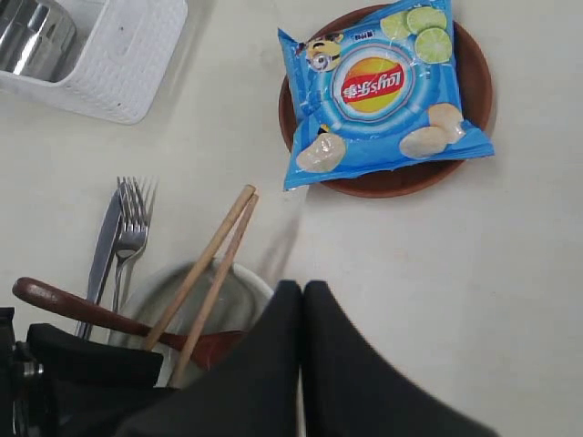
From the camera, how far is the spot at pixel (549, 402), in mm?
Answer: 262
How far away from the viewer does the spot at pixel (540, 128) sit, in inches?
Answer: 11.9
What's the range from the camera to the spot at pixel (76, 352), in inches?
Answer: 7.7
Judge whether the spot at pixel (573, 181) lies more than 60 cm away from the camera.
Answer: no
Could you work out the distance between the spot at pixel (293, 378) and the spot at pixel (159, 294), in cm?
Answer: 24.9
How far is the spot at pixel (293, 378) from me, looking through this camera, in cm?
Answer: 7.3
